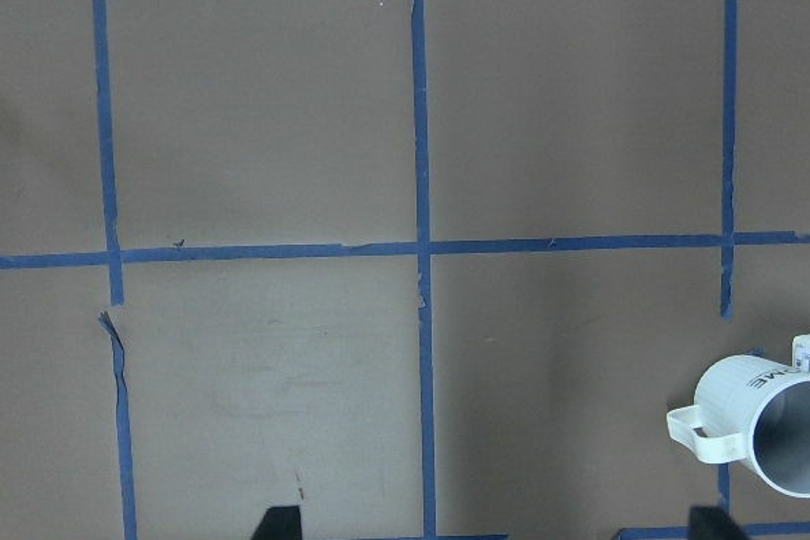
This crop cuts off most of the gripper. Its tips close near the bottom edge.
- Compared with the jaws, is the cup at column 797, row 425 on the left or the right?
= right
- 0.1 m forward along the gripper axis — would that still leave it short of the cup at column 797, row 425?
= Yes.
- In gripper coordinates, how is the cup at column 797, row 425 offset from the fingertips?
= 0.261 m right, then 0.081 m down, then 0.326 m forward.
